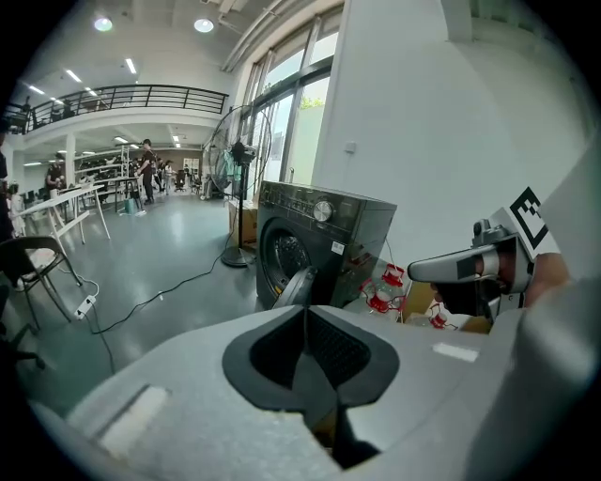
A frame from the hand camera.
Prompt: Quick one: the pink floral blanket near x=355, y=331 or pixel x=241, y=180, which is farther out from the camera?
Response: Not found.

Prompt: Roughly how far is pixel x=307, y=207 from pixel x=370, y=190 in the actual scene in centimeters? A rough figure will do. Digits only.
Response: 77

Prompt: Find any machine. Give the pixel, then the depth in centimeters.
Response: x=325, y=240, 45 cm

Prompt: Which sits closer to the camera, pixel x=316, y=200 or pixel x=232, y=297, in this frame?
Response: pixel x=316, y=200

